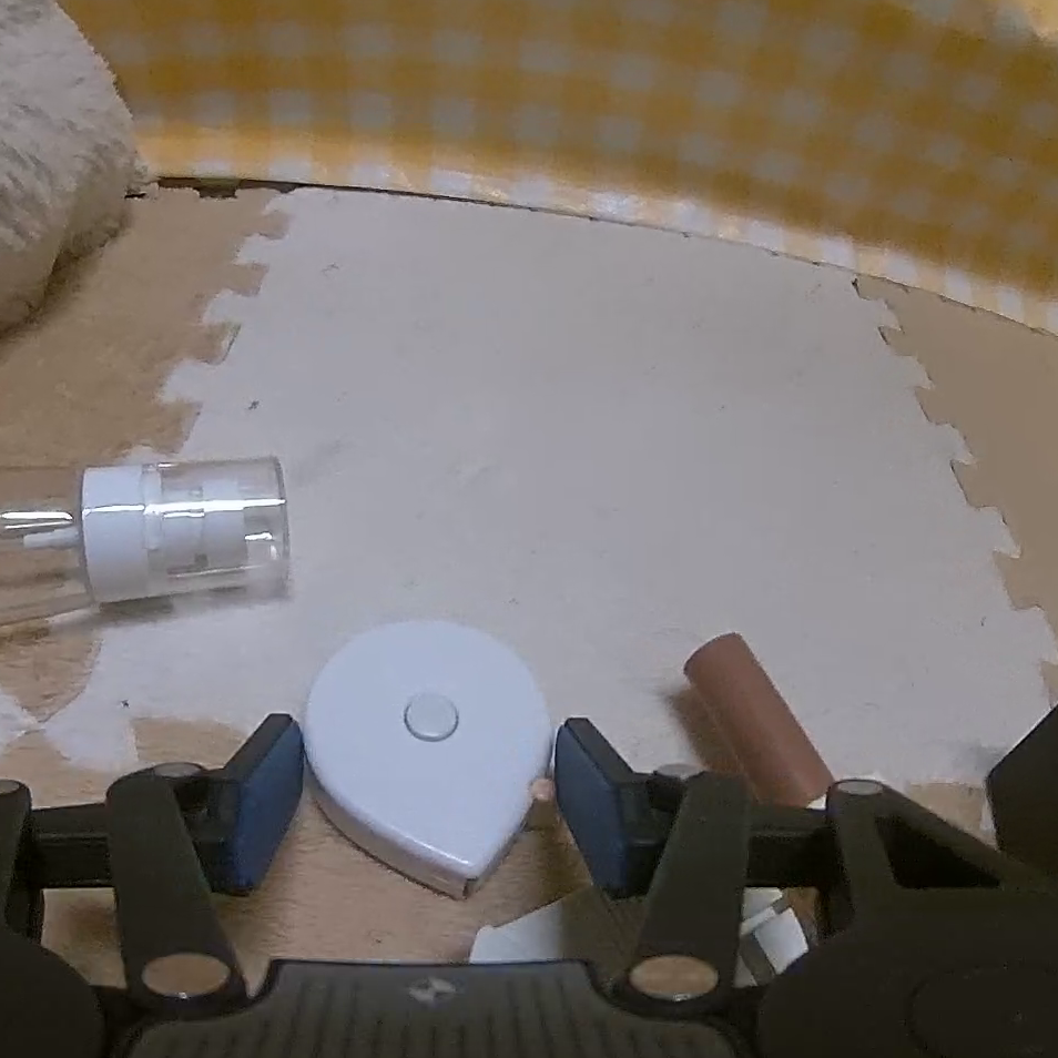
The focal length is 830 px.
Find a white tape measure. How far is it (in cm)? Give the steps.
Location: (426, 752)
Edge pixels: (310, 686), (533, 798)
Apparent size = sqrt((533 - 310)**2 + (798 - 686)**2) = 250 px
Actual size ~ 5.0 cm
Depth = focal length * actual size / apparent size = 830 * 5.0 / 250 = 16.6 cm
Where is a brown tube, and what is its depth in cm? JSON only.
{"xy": [754, 719], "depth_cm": 16.4}
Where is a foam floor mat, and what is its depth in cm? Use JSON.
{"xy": [598, 421], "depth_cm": 26.0}
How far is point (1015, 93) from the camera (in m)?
0.26
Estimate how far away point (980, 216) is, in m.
0.33
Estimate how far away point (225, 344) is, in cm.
27.5
